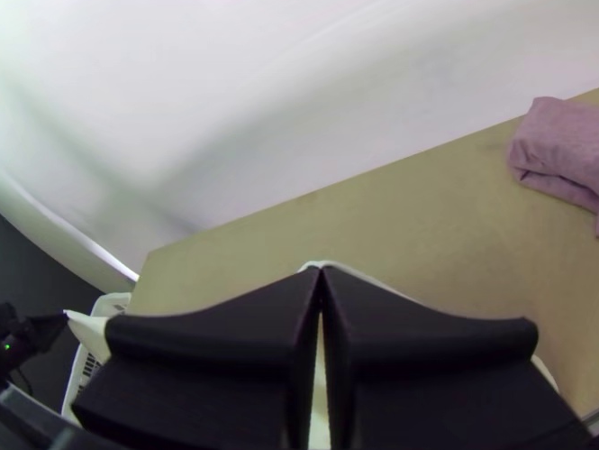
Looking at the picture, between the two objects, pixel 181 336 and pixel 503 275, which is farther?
pixel 503 275

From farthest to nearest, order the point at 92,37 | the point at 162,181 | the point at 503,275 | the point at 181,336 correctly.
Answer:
the point at 162,181 > the point at 92,37 > the point at 503,275 > the point at 181,336

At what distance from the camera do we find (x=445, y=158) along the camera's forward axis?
37.8 cm

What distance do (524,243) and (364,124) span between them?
0.32m

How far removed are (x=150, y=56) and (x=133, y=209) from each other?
493mm

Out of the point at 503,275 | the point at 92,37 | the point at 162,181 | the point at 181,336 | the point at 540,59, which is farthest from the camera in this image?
the point at 162,181

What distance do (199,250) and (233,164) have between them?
0.20 metres

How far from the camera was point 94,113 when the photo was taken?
0.53m

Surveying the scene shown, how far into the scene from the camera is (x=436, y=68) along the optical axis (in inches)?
14.99

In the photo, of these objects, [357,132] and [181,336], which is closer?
[181,336]

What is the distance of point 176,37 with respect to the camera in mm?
397

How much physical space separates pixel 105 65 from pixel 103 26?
0.08 meters

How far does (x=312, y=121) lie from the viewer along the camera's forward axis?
0.50 metres

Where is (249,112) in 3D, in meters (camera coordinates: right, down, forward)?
(-0.089, -0.191, 0.501)

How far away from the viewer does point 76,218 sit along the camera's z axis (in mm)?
909

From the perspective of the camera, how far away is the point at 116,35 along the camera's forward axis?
1.284 ft

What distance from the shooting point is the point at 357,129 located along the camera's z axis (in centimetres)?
49.4

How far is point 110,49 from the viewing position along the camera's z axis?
41.3 cm

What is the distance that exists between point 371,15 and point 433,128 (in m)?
0.21

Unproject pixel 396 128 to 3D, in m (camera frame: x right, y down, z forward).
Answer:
(0.161, -0.159, 0.478)

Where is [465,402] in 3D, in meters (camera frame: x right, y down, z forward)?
(0.022, 0.025, 0.033)

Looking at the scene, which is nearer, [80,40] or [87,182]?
[80,40]

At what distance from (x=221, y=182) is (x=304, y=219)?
0.833 ft
